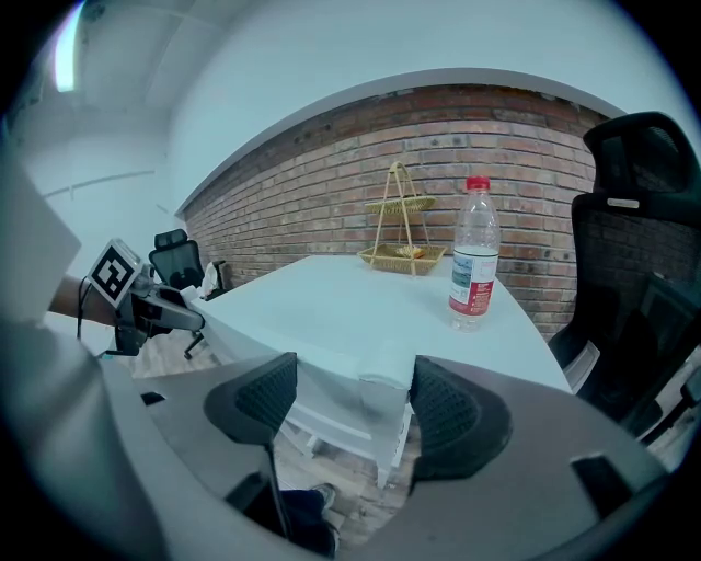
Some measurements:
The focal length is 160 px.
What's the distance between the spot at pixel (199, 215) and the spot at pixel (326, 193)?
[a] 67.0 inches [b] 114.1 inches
a
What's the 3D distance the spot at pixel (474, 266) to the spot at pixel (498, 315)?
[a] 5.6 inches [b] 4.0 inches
a
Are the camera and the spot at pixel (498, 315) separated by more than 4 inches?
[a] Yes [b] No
a
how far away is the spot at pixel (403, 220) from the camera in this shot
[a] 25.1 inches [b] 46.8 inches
a
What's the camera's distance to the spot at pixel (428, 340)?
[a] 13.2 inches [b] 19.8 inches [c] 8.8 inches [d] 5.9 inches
c
